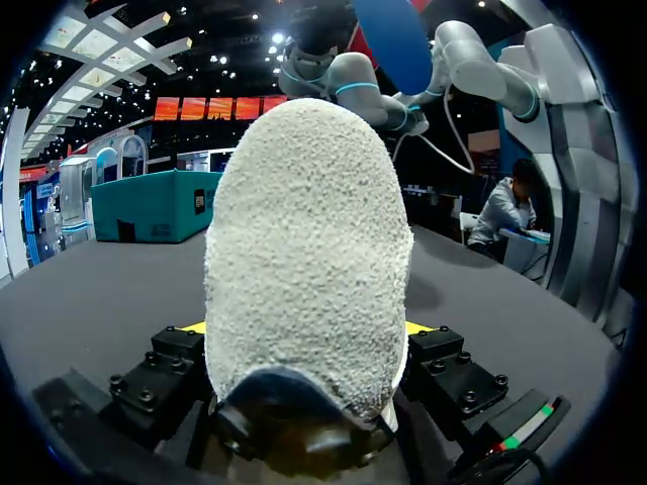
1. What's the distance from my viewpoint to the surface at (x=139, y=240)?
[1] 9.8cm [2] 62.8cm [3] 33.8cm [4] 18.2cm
[3]
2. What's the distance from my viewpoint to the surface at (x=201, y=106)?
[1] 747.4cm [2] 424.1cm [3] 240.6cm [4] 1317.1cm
[2]
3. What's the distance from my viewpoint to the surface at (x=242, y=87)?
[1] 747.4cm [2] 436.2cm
[2]
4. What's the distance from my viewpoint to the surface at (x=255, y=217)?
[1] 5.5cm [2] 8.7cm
[1]
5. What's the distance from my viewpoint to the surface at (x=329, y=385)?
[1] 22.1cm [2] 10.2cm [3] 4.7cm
[3]
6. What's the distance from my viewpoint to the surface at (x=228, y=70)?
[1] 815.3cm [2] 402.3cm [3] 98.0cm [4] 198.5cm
[2]
